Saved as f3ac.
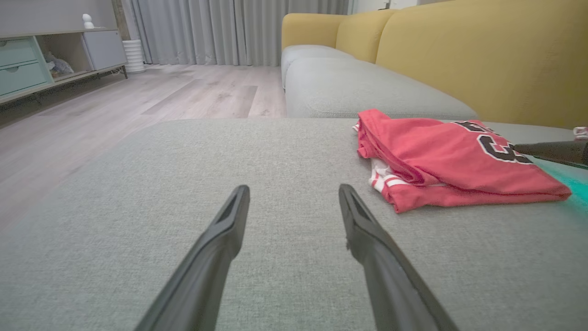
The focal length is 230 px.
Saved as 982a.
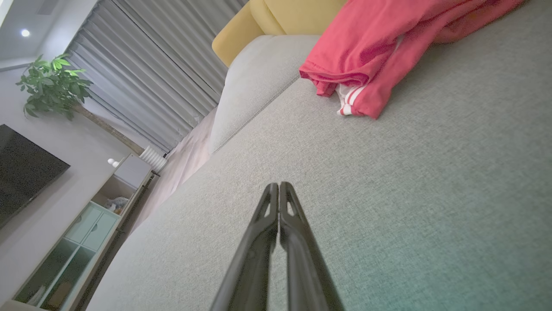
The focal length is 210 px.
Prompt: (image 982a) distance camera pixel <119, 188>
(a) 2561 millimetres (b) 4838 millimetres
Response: a

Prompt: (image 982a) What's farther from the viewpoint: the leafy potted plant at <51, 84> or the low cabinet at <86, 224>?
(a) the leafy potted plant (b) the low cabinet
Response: a

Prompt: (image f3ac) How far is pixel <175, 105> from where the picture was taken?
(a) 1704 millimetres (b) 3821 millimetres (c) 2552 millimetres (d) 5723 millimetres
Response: a

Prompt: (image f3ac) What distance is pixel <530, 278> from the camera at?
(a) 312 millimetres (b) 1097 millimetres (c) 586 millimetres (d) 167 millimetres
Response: d

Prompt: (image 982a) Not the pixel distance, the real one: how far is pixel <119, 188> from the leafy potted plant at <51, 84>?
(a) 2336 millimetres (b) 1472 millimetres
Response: b

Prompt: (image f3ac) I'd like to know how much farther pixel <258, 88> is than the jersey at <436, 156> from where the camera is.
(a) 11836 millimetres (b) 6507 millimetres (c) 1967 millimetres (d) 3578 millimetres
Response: c

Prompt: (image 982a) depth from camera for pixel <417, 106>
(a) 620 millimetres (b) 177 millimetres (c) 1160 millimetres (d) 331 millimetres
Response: b

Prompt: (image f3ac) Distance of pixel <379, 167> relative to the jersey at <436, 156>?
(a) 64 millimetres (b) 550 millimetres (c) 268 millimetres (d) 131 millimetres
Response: a

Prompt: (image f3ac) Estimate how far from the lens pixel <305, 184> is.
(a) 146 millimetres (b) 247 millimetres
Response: b

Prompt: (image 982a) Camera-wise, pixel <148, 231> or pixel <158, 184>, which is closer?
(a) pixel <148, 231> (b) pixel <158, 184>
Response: a

